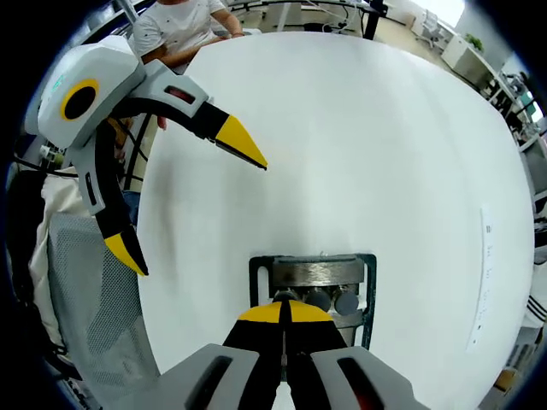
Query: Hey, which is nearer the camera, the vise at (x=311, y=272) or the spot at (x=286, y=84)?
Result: The vise at (x=311, y=272).
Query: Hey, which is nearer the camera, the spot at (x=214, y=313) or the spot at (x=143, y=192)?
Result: The spot at (x=214, y=313).
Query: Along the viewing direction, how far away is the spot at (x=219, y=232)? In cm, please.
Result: 19.7 cm.
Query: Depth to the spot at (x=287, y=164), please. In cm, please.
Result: 20.4 cm.
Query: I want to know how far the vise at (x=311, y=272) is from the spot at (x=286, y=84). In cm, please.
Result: 26.7 cm.
